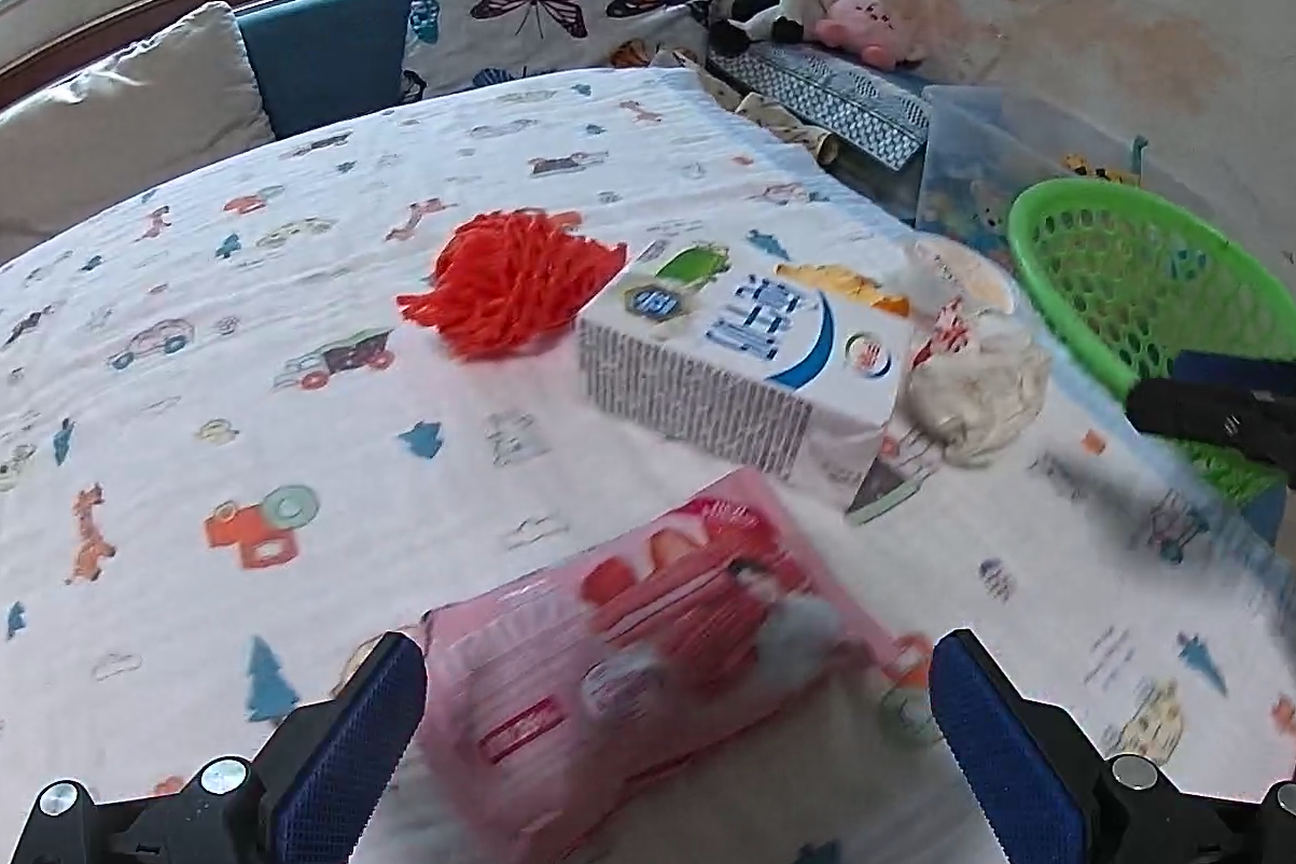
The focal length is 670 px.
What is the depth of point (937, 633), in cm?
19.3
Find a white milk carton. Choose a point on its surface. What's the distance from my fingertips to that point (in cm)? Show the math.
Where the fingertips would meet: at (671, 629), depth: about 13.1 cm
White milk carton: at (737, 352), depth: about 20.9 cm
Ahead = object depth - fingertip depth = 20.9 - 13.1 = 7.8 cm
Right of the fingertips: about 2.1 cm
Down from the fingertips: about -6.8 cm
Straight-line distance = sqrt(ahead^2 + right^2 + down^2) = sqrt(7.8^2 + 2.1^2 + (-6.8)^2) = 10.6 cm
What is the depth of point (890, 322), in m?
0.23
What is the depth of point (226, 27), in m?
0.73
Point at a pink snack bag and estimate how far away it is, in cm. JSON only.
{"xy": [575, 683], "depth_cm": 14.6}
